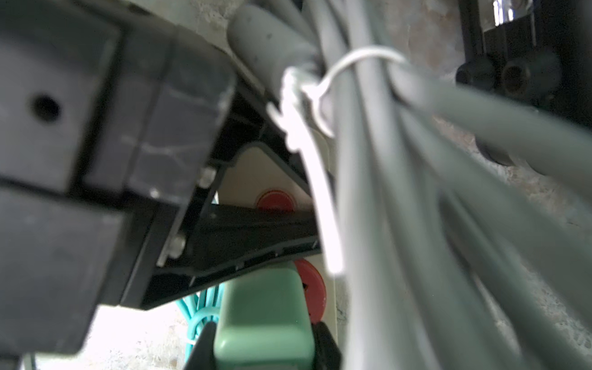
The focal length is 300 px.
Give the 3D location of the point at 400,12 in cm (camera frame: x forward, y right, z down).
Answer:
(14.5, 4.8, -7.5)

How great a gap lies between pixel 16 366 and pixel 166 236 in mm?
33

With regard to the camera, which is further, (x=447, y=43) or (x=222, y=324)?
(x=447, y=43)

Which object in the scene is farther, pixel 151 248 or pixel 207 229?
pixel 207 229

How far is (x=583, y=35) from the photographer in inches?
3.83

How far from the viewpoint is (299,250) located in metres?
0.108

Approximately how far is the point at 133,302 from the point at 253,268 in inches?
1.46

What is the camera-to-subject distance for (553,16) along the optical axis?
4.05 inches

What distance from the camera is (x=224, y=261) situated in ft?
0.286

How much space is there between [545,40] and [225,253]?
0.394 ft

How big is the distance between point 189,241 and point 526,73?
122 millimetres

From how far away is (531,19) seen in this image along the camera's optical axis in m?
0.110

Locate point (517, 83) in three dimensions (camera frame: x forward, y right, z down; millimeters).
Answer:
(121, 80, -35)

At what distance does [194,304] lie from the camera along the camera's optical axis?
135 mm

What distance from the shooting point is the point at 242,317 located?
0.082 m

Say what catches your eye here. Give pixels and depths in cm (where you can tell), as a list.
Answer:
- power strip (248, 176)
- green HP charger (261, 321): 8.1 cm

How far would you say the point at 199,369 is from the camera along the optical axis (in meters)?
0.070
